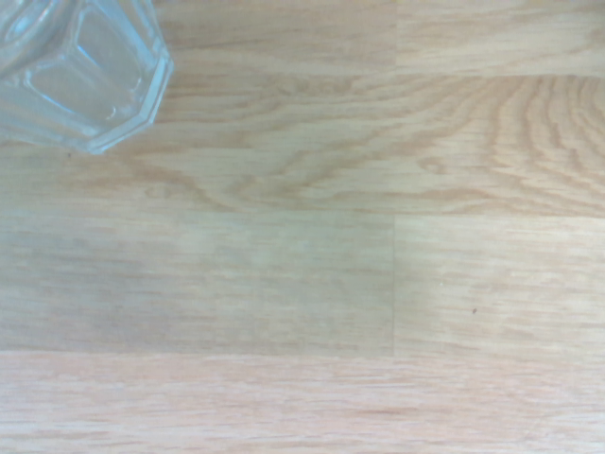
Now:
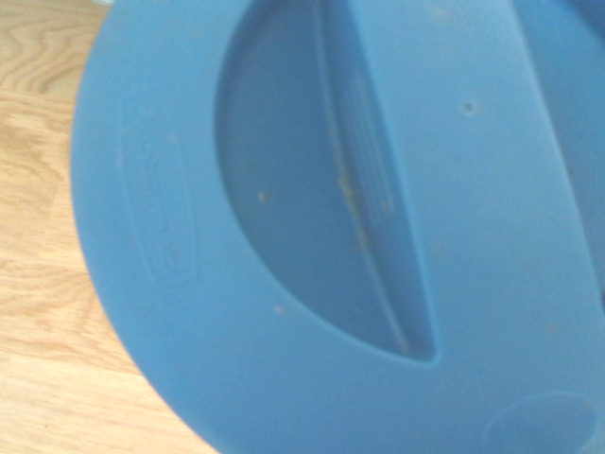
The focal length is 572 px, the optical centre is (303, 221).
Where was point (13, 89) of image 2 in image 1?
out of view
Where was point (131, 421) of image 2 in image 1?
[604, 287]
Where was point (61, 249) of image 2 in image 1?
[429, 47]
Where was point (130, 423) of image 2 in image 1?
[603, 290]
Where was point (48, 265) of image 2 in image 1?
[412, 76]
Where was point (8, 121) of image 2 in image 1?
out of view
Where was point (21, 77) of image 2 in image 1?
out of view
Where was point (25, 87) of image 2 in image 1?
out of view
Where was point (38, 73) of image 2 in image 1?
out of view
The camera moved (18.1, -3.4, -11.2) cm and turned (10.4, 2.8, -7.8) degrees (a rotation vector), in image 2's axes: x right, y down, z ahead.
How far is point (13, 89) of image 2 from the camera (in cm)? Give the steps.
Match in image 1: out of view, so can't triangulate
Depth by eye ≈ 35.0 cm
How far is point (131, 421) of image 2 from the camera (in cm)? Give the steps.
Match in image 1: (604, 287)
Lens distortion: small
Without the rotation = (604, 287) rotated by (-10.4, -2.8, 7.8) degrees = (563, 432)
Disparity in x = 563 - 131 = 432 px
Pixels from centre = 563 - 303 = 260 px
Depth = (focal length * move right - pixels from centre * move ahead) / disparity = (572 * 18.1 - 260 * (-11.2)) / 432 = (10353.2 - (-2912)) / 432 = 13265.2 / 432 = 30.7 cm
